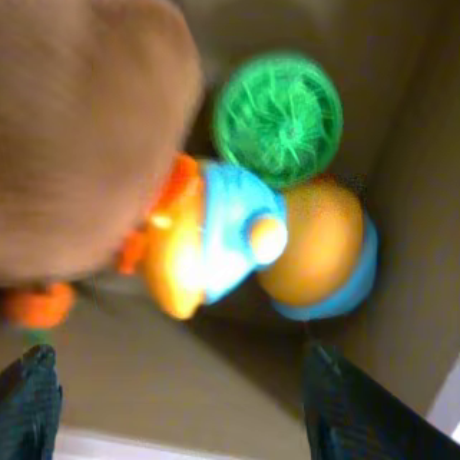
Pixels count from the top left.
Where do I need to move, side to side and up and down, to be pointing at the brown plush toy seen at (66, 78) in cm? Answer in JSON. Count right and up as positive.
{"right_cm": -2.6, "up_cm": 5.1}

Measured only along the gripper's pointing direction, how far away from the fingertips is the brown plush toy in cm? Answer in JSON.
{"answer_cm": 3.8}

